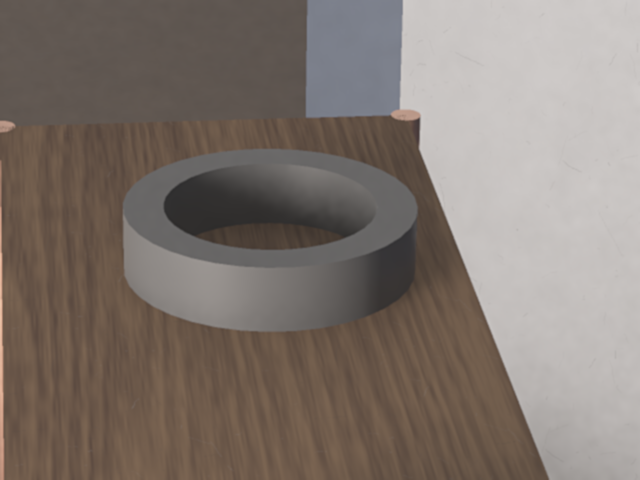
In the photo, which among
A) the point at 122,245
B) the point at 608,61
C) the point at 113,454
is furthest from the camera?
the point at 608,61

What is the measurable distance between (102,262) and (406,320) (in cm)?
11.6

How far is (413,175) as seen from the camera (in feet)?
3.298

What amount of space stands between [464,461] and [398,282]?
115 mm

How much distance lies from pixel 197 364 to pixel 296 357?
0.033 m

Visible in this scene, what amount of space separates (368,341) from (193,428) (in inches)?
3.32

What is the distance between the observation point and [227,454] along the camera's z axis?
2.631ft

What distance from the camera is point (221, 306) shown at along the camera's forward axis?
87.9 centimetres

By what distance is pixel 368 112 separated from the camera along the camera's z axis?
3951 mm

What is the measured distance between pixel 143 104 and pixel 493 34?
213.4 centimetres

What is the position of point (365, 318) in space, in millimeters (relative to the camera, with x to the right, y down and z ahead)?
(16, 27, 890)

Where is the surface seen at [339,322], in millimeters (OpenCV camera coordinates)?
(7, 28, 885)

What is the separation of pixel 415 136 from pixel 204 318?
208 millimetres

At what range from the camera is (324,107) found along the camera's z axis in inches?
158.36

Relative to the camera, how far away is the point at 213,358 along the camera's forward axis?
0.861 m

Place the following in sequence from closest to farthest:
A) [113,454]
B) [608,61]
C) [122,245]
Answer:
[113,454] < [122,245] < [608,61]

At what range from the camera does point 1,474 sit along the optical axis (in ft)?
3.632

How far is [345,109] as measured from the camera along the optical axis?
157.00 inches

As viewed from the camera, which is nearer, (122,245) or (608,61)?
(122,245)

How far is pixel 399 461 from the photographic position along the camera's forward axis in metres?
0.800

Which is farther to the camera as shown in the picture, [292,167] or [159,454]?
[292,167]

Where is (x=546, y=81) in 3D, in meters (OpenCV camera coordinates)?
(0.178, -0.124, 2.026)
